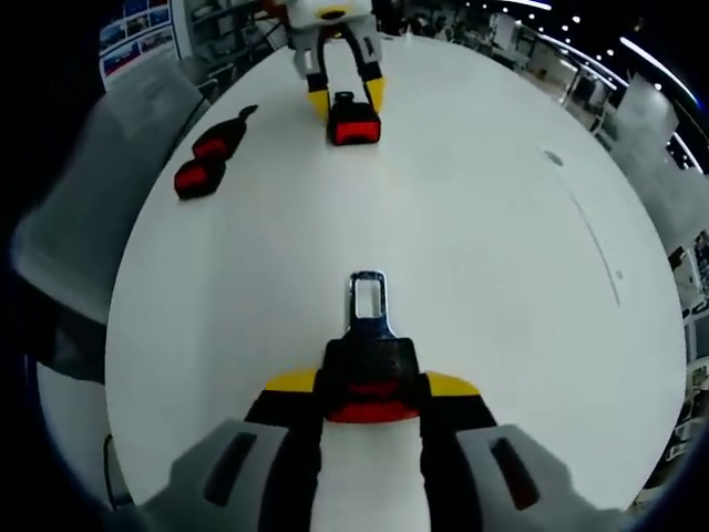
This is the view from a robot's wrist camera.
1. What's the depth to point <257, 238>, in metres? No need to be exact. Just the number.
0.17
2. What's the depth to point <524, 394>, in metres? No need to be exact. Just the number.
0.12
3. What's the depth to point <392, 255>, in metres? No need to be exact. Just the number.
0.17
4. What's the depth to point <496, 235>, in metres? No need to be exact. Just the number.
0.18
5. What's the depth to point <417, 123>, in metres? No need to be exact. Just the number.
0.25
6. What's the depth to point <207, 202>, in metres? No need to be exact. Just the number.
0.19
